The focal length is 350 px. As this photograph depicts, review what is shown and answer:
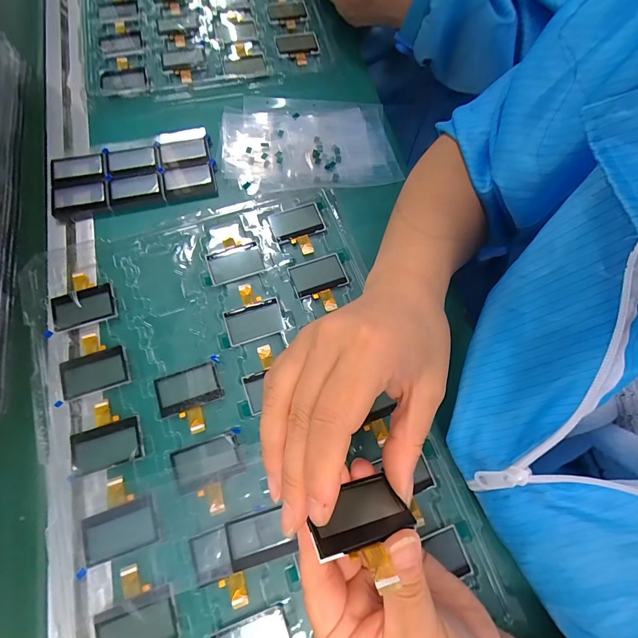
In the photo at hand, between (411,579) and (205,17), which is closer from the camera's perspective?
(411,579)

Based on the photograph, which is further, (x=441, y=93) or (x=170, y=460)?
(x=441, y=93)

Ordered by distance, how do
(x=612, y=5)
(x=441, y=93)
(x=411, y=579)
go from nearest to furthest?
(x=411, y=579)
(x=612, y=5)
(x=441, y=93)

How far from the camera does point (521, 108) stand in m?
0.221

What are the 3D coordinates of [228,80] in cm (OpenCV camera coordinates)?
(-9.4, -24.9, 36.1)

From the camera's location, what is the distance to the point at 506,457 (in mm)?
203

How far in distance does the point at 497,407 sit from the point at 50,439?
0.305 m

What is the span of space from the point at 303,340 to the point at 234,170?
22.7 cm

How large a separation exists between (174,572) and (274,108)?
15.72 inches

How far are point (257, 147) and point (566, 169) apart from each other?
255 mm

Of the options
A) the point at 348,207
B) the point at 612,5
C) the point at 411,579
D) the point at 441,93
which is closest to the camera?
the point at 411,579

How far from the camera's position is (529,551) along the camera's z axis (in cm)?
20.0

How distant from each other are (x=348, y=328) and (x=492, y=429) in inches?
5.22

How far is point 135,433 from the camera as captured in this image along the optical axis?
25.0 cm

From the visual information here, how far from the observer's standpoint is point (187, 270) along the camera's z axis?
0.293 m

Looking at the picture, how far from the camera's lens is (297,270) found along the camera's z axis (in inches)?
11.85

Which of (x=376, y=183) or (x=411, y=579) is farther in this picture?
(x=376, y=183)

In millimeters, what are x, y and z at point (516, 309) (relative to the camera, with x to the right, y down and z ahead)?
(122, -6, 215)

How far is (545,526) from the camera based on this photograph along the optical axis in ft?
0.628

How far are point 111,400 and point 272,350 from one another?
124 mm

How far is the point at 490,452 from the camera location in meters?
0.213

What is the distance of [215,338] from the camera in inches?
10.86

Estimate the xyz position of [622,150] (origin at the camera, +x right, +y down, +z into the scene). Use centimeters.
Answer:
(14.6, -8.1, 16.6)
